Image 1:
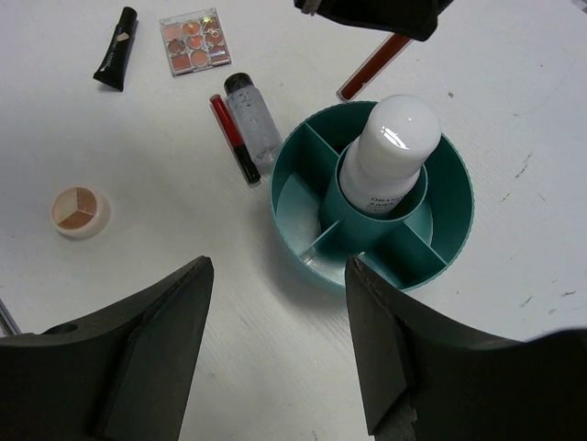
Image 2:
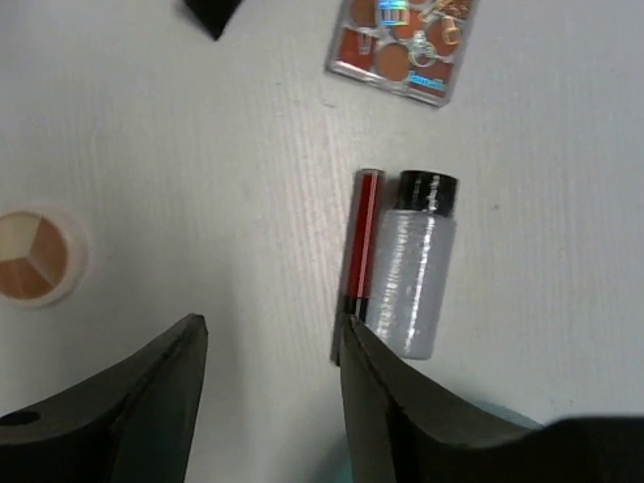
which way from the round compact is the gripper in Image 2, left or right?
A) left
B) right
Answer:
B)
